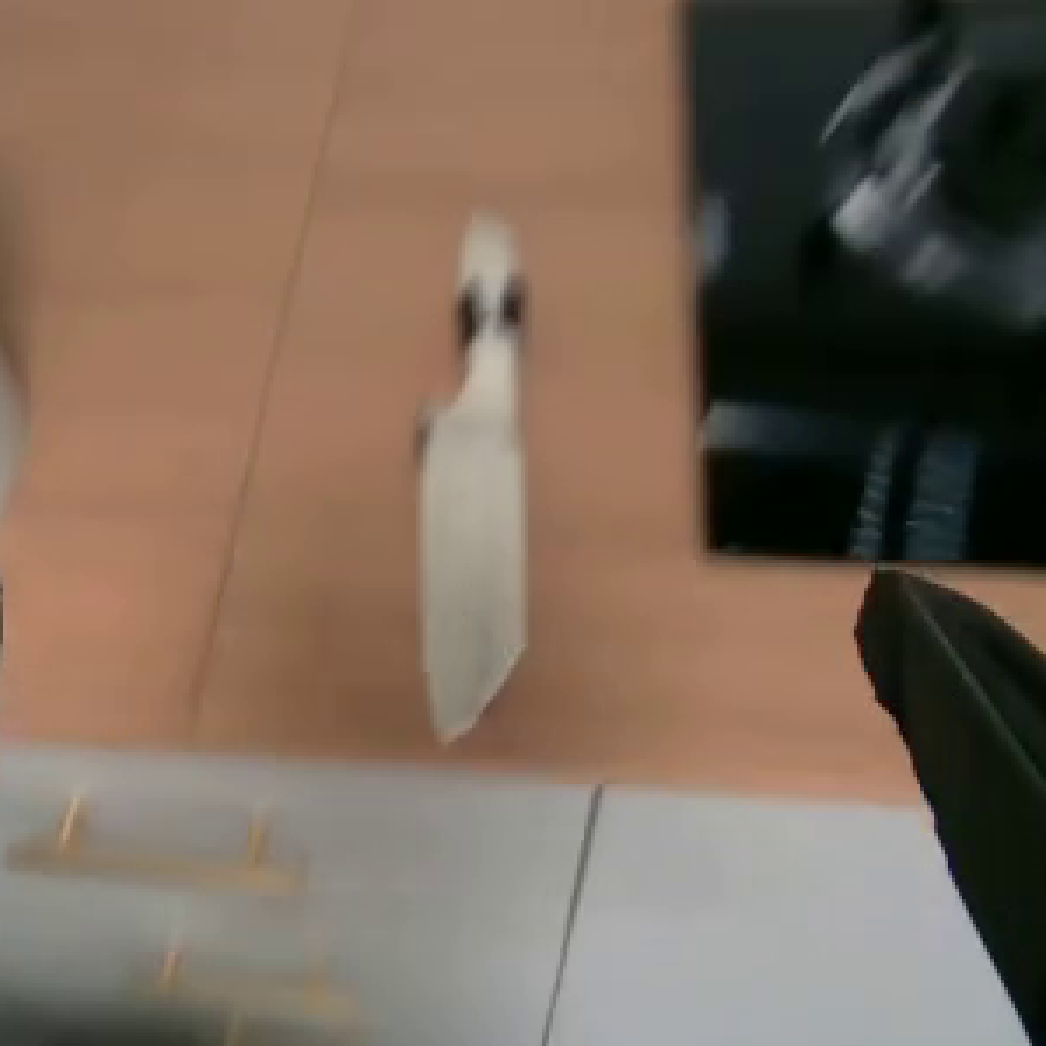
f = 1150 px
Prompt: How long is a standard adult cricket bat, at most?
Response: A cricket bat may be at most 96.5 cm (38 inches) long.

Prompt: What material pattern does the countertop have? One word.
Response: Woodgrain

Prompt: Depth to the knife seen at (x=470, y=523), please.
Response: around 45.8 cm

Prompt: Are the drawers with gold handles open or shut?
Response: The drawers are shut.

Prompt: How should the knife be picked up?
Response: By the handle, avoiding the blade

